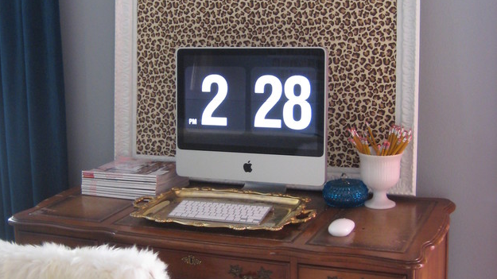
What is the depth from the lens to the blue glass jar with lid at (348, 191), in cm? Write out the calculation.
Edges: (322, 192), (368, 192)
Actual size across the view ≈ 14.0 cm
Apparent size = 368 - 322 = 46 px
Focal length ≈ 720 px
Distance from the camera = focal length * actual size / apparent size = 720 * 14.0 / 46 = 219.1 cm
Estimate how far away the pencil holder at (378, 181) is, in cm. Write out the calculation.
Edges: (380, 155), (380, 209)
Actual size across the view ≈ 16.1 cm
Apparent size = 209 - 155 = 54 px
Distance from the camera = focal length * actual size / apparent size = 720 * 16.1 / 54 = 214.7 cm
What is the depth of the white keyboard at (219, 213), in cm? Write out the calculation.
Edges: (174, 207), (266, 215)
Actual size across the view ≈ 27.1 cm
Apparent size = sqrt((266 - 174)^2 + (215 - 207)^2) = 92 px
Distance from the camera = focal length * actual size / apparent size = 720 * 27.1 / 92 = 212.1 cm
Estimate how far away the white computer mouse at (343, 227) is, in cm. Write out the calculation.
Edges: (328, 227), (354, 227)
Actual size across the view ≈ 7.2 cm
Apparent size = 354 - 328 = 26 px
Distance from the camera = focal length * actual size / apparent size = 720 * 7.2 / 26 = 199.4 cm
